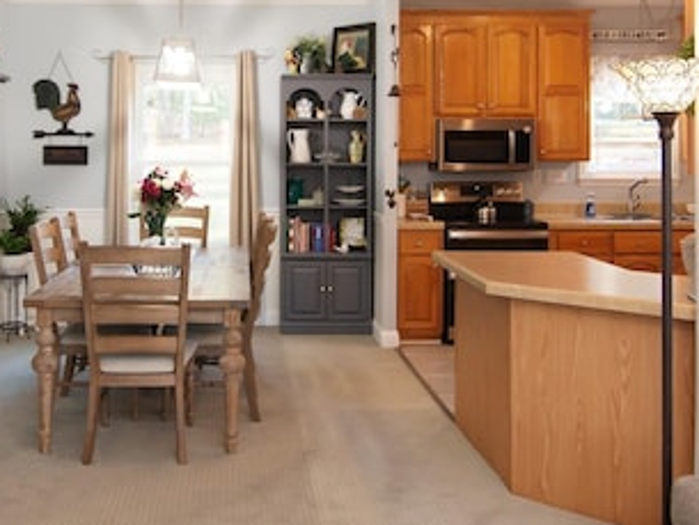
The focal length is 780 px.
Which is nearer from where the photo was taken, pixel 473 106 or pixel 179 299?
pixel 179 299

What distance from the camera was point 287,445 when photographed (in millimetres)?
3736

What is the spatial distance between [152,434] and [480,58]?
3530mm

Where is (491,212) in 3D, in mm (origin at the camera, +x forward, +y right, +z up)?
(5840, 1019, 392)

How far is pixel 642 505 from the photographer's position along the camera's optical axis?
305cm

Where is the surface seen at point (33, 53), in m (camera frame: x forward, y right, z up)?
(5.57, -2.42, 1.59)

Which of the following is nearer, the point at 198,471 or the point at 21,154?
the point at 198,471

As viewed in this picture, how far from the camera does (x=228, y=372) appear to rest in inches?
139

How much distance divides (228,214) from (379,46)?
172 centimetres

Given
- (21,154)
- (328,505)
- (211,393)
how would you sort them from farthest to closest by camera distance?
(21,154) > (211,393) > (328,505)

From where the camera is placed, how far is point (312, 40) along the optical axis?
5.73 m

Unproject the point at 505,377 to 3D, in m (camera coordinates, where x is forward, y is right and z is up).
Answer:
(3.33, 0.61, -0.45)

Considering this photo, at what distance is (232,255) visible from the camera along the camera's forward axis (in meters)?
4.72

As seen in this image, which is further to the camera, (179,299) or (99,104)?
(99,104)

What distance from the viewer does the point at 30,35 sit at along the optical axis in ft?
18.2

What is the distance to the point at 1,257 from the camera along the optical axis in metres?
5.32

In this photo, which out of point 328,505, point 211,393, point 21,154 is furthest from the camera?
point 21,154

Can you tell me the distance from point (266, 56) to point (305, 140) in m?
0.74

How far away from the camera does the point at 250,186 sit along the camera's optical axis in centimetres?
580

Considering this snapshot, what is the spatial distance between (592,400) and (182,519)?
1586 mm

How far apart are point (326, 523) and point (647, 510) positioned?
1141mm

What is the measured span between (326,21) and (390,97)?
0.98 meters

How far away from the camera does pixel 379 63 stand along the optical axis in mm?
5511
